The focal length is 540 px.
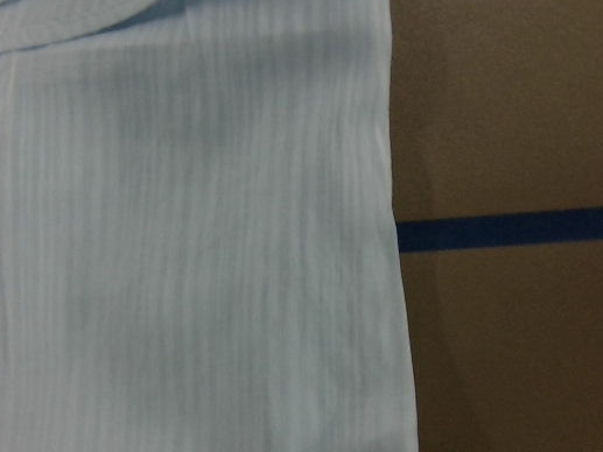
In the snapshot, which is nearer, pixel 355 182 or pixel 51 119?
pixel 355 182

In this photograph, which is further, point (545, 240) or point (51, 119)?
point (51, 119)

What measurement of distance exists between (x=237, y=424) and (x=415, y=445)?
5.5cm

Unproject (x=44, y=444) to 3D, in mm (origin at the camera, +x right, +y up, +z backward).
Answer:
(-86, -73, -184)

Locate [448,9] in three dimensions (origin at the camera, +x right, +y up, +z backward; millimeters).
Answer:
(47, 69, -170)

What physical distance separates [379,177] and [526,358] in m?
0.07

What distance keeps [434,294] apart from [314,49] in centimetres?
8.4

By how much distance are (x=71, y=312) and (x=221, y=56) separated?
0.323 ft

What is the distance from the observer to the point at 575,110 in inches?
6.43

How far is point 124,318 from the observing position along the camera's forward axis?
178 millimetres

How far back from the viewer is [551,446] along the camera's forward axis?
162 millimetres

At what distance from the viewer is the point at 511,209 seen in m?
0.17

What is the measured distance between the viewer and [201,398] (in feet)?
0.57

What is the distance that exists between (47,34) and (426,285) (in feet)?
0.51

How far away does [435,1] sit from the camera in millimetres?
170

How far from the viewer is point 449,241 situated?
6.62 inches

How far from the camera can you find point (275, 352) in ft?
0.55

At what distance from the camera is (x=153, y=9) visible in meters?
0.18

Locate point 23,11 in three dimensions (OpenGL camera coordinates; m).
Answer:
(-0.099, 0.077, -0.190)

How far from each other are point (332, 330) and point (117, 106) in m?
0.10
